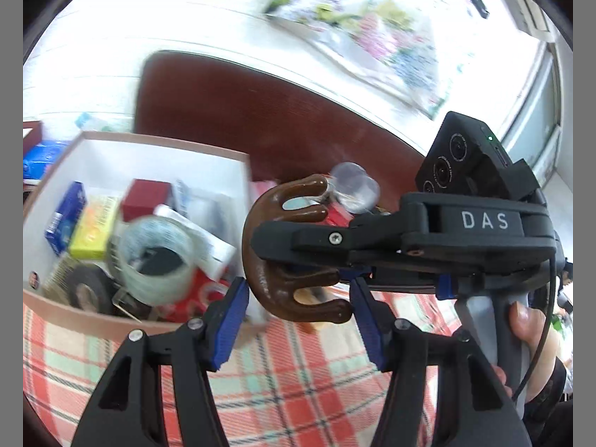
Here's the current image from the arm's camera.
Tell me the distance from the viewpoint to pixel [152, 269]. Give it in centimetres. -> ~19.1 cm
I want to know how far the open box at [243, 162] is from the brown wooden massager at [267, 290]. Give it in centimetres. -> ~25.2 cm
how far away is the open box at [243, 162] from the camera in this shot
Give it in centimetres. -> ~31.9 cm
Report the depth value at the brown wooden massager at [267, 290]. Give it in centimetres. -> ~11.6 cm
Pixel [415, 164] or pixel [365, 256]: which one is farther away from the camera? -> pixel [415, 164]
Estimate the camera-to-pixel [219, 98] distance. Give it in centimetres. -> ~30.6 cm
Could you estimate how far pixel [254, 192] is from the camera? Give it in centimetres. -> ~41.0 cm
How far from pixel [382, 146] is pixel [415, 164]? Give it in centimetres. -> ~14.5 cm
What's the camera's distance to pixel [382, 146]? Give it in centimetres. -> ~45.9 cm
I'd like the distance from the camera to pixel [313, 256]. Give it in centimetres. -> ~9.3 cm
